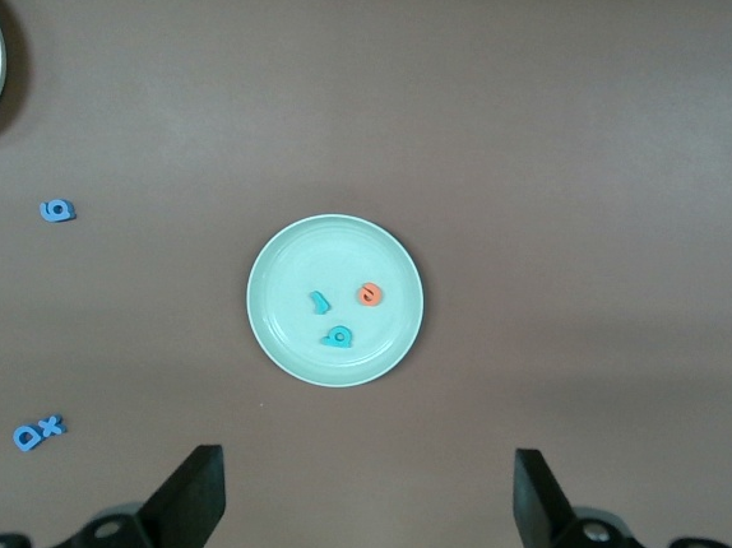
Query: Looking at the picture, what's the actual width of the green plate?
Result: That'd be about 7.9 inches.
Query: Please tell me the depth of the green plate as seen from the camera.
Result: Approximately 22.9 inches.
